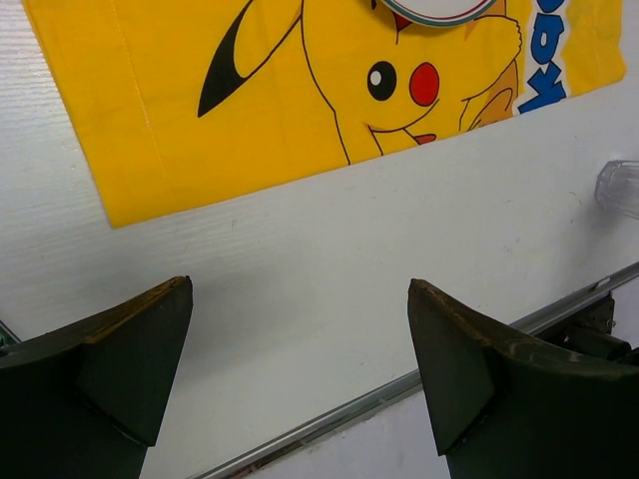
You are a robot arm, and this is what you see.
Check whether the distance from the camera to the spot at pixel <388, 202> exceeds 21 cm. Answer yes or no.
yes
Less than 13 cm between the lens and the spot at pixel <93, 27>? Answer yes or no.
no
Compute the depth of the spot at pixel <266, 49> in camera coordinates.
26.9 cm
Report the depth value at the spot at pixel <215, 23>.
25.1 cm
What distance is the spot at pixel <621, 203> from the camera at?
49.2 cm
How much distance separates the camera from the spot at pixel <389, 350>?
39.4 cm
